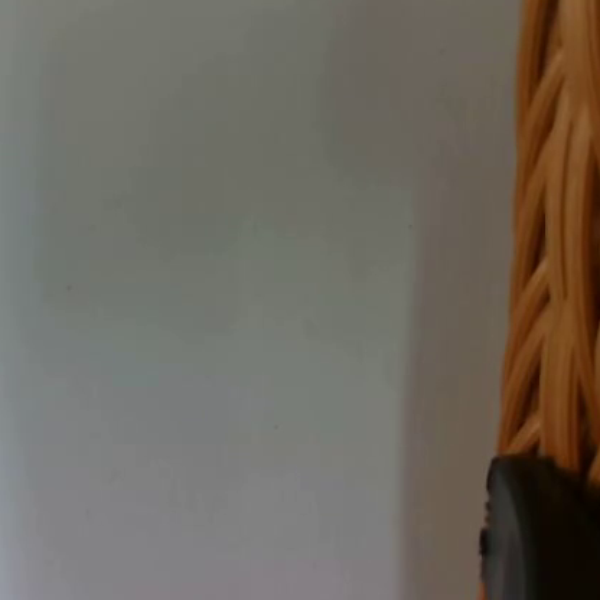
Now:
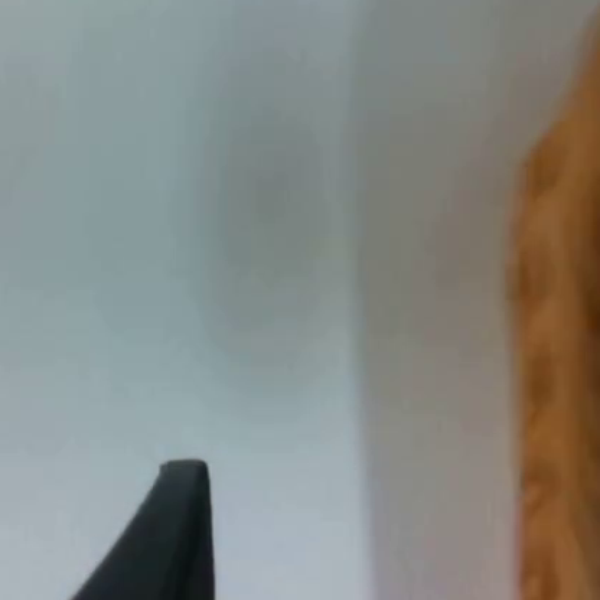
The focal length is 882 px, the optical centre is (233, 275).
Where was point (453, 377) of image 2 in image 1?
[491, 13]
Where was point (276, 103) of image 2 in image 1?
out of view
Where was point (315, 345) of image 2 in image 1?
out of view
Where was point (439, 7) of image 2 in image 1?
out of view
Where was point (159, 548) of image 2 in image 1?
on the gripper
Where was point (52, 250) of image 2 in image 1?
out of view
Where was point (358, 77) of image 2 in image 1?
out of view
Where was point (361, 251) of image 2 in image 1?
out of view
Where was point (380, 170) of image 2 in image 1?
out of view
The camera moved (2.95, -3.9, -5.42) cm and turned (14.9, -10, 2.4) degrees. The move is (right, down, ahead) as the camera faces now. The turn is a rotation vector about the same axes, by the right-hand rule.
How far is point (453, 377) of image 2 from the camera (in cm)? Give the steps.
Match in image 1: (491, 13)
Lens distortion: small
With the camera's turn undone = (491, 13) rotated by (-14.9, 10, -2.4) degrees = (646, 227)
Shift in x = 646 - 453 = 193 px
Pixels from centre = 646 - 233 = 413 px
Depth = (focal length * move right - pixels from centre * move ahead) / shift = (882 * 2.95 - 413 * (-5.42)) / 193 = (2601.9 - (-2238.46)) / 193 = 4840.36 / 193 = 25.1 cm
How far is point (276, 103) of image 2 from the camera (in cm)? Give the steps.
Match in image 1: out of view, so can't triangulate
Estimated depth ≈ 23.7 cm
